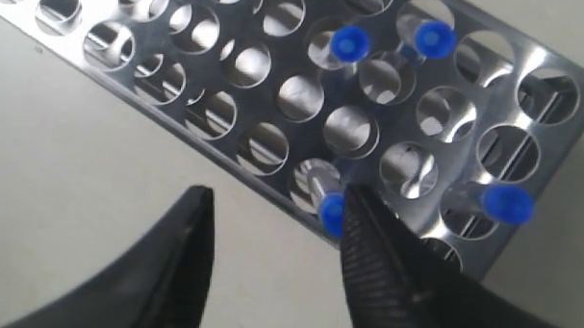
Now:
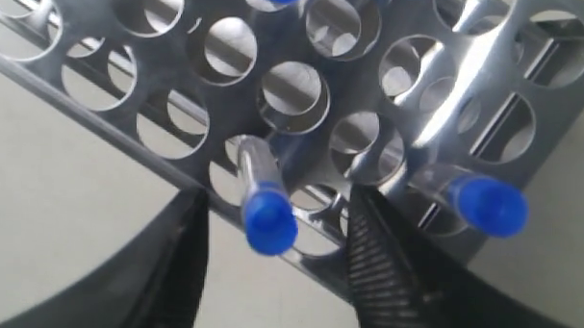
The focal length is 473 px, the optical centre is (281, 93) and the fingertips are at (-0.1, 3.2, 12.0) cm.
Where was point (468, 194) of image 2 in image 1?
[490, 197]
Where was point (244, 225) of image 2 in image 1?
[322, 228]
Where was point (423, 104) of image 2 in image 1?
[452, 140]
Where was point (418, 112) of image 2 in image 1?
[448, 144]
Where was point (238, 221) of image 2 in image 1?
[313, 226]
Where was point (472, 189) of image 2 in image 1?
[493, 194]
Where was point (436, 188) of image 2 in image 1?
[471, 202]
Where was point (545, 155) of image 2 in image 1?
[550, 175]
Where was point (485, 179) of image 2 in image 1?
[502, 186]
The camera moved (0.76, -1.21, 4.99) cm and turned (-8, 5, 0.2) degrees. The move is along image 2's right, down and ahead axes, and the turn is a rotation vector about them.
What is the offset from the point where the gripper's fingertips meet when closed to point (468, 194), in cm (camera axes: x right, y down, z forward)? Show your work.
Match in image 1: (490, 197)
Lens distortion: small
With the camera's turn undone = (490, 197) rotated by (8, -5, -0.2) degrees = (439, 126)
Parallax in y = 126 - 194 = -68 px
Pixels from centre = 126 - 93 = 33 px
Depth = (focal length * move down - pixels from centre * move ahead) / parallax = (473 * (-1.21) - 33 * 4.99) / (-68) = (-572.33 - 164.67) / (-68) = -737 / (-68) = 10.8 cm
Right of the camera = (x - centre x) * depth / focal length = (468 - 281) * 10.8 / 473 = 4.3 cm
Down from the camera = (y - centre y) * depth / focal length = (194 - 93) * 10.8 / 473 = 2.3 cm
From the fingertips = (right, down, depth) - fingertips = (4.3, 2.3, 10.8) - (-0.1, 3.2, 12.0) = (4.4, -0.9, -1.2) cm
Between the fingers? maybe
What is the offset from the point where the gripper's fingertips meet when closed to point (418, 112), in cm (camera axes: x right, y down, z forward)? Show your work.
Match in image 1: (448, 144)
Lens distortion: small
With the camera's turn undone = (448, 144) rotated by (8, -5, -0.2) degrees = (402, 77)
Parallax in y = 77 - 112 = -35 px
Pixels from centre = 77 - 93 = -16 px
Depth = (focal length * move down - pixels from centre * move ahead) / parallax = (473 * (-1.21) - (-16) * 4.99) / (-35) = (-572.33 - (-79.84)) / (-35) = -492.49 / (-35) = 14.1 cm
Right of the camera = (x - centre x) * depth / focal length = (418 - 281) * 14.1 / 473 = 4.1 cm
Down from the camera = (y - centre y) * depth / focal length = (112 - 93) * 14.1 / 473 = 0.6 cm
From the fingertips = (right, down, depth) - fingertips = (4.1, 0.6, 14.1) - (-0.1, 3.2, 12.0) = (4.2, -2.6, 2.1) cm
Between the fingers? no
